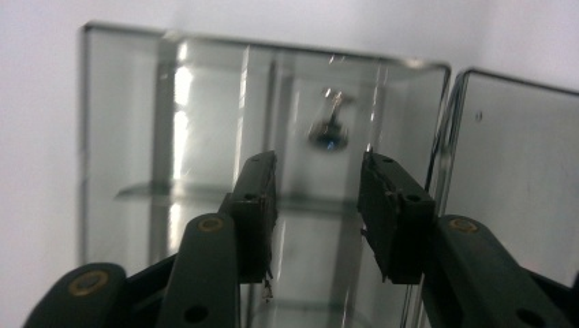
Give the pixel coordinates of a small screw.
(328, 126)
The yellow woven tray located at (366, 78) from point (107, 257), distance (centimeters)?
Yellow woven tray not found
